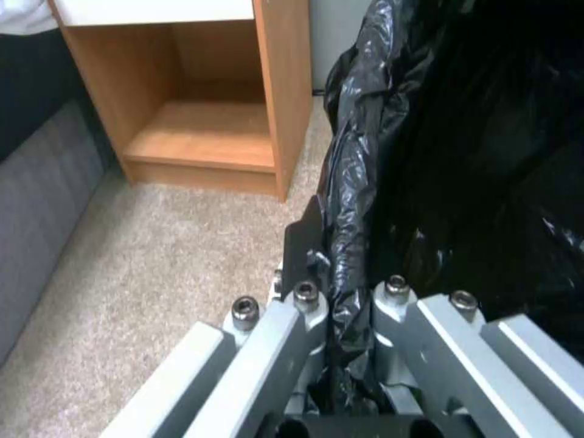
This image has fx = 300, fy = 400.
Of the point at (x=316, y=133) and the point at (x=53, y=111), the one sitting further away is the point at (x=316, y=133).
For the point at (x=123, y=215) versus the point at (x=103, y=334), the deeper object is the point at (x=123, y=215).
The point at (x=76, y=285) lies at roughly 560 millimetres from the camera.
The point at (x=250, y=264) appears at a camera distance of 531 millimetres.
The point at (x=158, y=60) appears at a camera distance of 756 millimetres.
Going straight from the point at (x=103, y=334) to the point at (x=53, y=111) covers 321 millimetres.
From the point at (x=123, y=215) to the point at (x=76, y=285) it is 145 millimetres.
